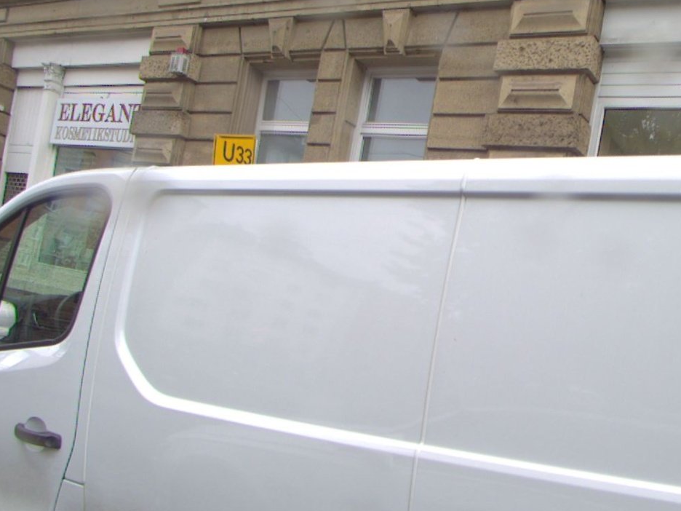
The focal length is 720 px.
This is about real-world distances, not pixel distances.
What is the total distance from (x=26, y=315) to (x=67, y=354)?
0.29m

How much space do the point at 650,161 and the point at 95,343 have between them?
1.77 metres

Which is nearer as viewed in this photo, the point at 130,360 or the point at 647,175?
the point at 647,175

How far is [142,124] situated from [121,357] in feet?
26.8

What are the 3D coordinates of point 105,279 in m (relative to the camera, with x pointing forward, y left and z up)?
(2.49, 0.73, -0.09)

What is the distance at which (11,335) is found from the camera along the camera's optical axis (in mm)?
3035

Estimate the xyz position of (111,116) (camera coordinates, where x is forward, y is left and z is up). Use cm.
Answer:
(1099, 305, 180)

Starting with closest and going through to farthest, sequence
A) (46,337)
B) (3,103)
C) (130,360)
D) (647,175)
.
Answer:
1. (647,175)
2. (130,360)
3. (46,337)
4. (3,103)

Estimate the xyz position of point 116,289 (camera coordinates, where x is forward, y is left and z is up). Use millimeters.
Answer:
(2443, 684, -112)

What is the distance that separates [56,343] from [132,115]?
26.8 ft

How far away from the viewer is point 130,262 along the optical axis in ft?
8.05

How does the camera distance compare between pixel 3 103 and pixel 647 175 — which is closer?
pixel 647 175

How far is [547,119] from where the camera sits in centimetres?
161

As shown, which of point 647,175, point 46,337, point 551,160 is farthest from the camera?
point 46,337

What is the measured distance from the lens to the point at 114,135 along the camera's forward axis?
10898 mm

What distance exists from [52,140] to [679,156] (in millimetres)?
11572

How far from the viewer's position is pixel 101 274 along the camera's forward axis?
2497mm

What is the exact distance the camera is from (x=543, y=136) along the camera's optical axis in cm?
159

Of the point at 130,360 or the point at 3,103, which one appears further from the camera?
the point at 3,103

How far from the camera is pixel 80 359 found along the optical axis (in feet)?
8.03

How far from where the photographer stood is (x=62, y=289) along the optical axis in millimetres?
2499

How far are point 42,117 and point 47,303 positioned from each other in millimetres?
9825

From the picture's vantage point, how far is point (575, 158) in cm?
140
